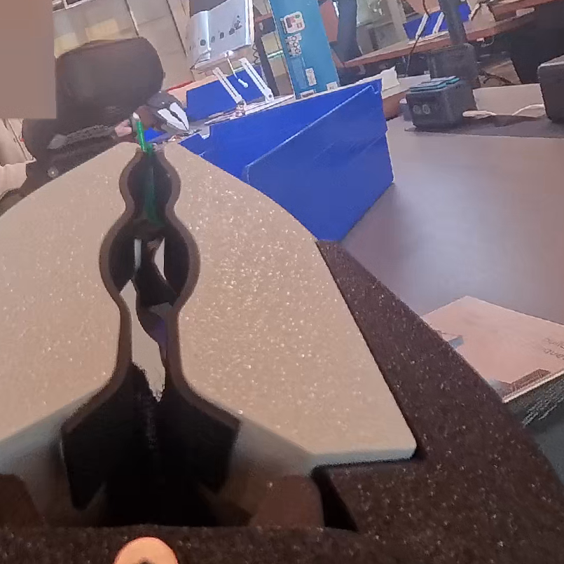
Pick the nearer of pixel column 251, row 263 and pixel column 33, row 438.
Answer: Pixel column 33, row 438.
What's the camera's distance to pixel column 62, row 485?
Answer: Approx. 7.2 cm.
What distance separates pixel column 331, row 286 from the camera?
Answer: Approx. 9.2 cm.
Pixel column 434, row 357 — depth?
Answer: Approx. 8.5 cm.
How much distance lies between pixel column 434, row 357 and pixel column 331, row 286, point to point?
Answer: Approx. 1.7 cm.
